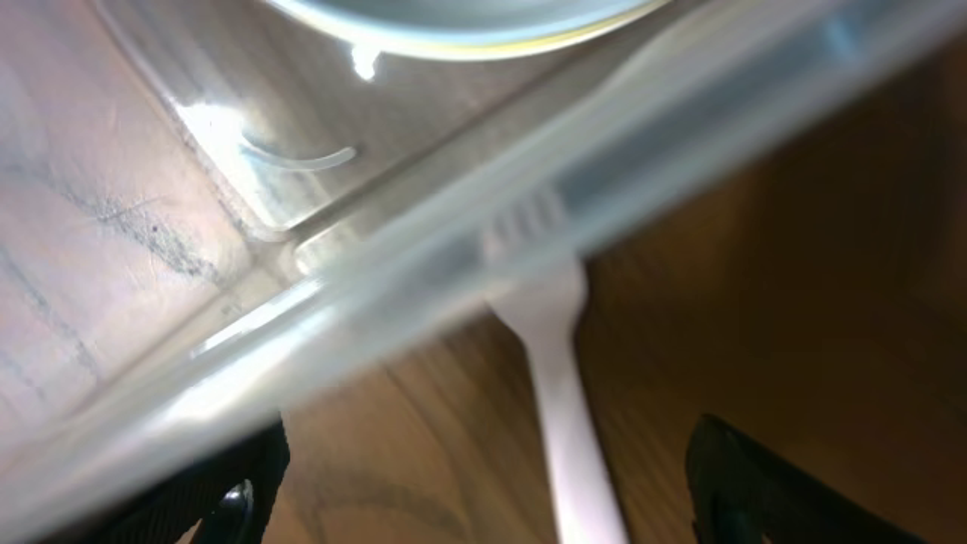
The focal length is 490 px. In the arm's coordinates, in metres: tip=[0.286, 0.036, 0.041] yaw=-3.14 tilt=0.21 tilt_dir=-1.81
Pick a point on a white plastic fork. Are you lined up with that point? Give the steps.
White plastic fork: at (538, 299)
Where the gripper would land: (470, 346)
Error right in the picture ≈ 0.020 m
Error up in the picture ≈ 0.014 m
Picture right, in the arm's axes = (cos(yaw), sin(yaw)) = (cos(-3.14), sin(-3.14)) = (-1.000, -0.002)
Picture up, in the arm's axes = (-sin(yaw), cos(yaw)) = (0.002, -1.000)
Move = error right × picture right + error up × picture up = 0.020 × (-1.000, -0.002) + 0.014 × (0.002, -1.000) = (-0.020, -0.014) m
Target = tip + move = (0.286, 0.036) + (-0.020, -0.014) = (0.266, 0.022) m
Length of the move = √((-0.020)² + (-0.014)²) = 0.024 m
Lined up (within 0.02 m)? 0.024 ≥ 0.02, so no
